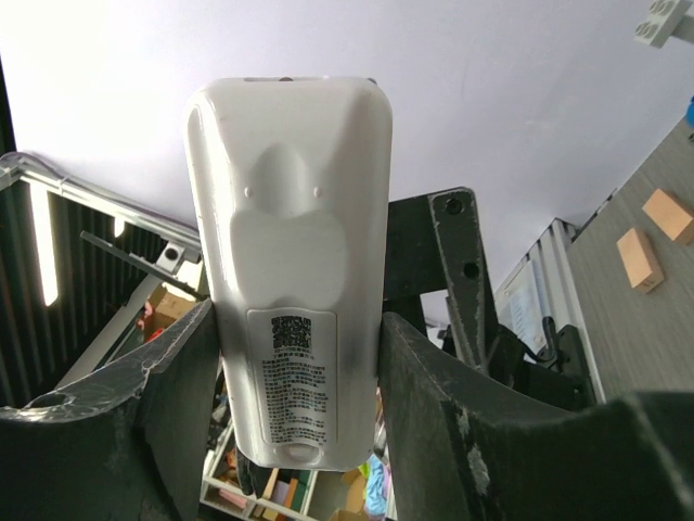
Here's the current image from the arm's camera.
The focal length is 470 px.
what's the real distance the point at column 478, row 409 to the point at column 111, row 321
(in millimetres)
About 5035 millimetres.
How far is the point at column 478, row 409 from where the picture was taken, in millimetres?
About 71 millimetres.
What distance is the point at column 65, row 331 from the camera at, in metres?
About 3.798 metres.
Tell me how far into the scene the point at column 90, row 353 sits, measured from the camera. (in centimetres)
About 424.7 centimetres.
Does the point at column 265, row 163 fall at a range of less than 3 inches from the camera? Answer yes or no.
No.
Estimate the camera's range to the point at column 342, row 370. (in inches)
About 5.3 inches.
